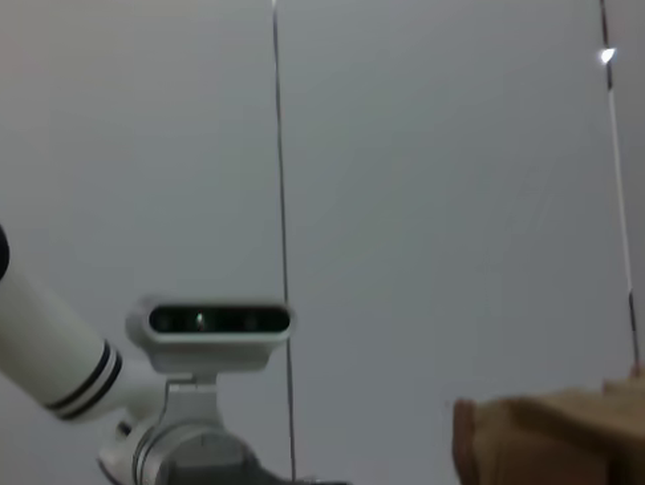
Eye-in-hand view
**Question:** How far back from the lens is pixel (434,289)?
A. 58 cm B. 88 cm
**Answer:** B.

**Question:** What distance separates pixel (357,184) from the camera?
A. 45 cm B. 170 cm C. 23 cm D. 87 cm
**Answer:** D.

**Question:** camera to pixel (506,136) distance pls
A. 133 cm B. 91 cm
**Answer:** B.

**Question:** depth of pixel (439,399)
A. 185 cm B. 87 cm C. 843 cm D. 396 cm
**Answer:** B.

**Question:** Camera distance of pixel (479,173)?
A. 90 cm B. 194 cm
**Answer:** A.

